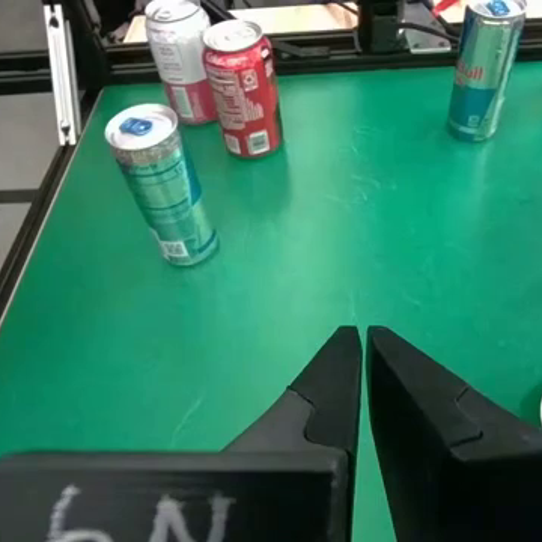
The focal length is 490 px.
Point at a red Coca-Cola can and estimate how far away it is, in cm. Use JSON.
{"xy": [238, 57], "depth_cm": 43.3}
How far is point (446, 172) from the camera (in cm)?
49.4
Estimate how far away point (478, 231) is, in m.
0.45
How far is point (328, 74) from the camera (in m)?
0.61
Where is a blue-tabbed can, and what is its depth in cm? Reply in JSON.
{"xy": [479, 77], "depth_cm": 46.2}
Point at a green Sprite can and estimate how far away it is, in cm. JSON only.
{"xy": [143, 127], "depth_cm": 34.9}
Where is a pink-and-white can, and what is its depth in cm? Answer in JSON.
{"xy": [173, 53], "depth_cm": 48.5}
